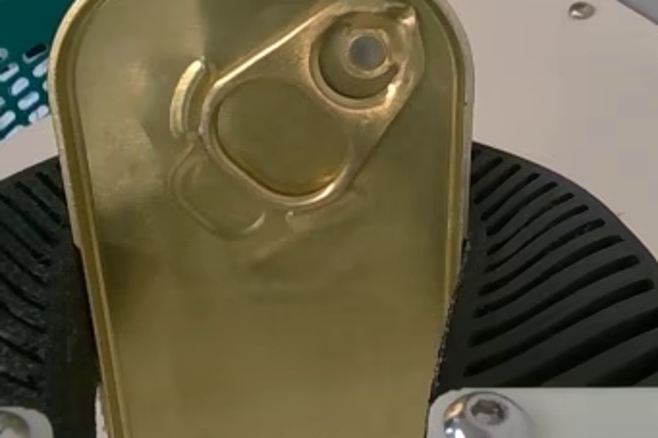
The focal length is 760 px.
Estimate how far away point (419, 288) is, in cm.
10.0
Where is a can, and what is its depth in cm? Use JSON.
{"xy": [259, 109], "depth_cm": 9.3}
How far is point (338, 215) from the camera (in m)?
0.10
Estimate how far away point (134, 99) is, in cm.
9.3
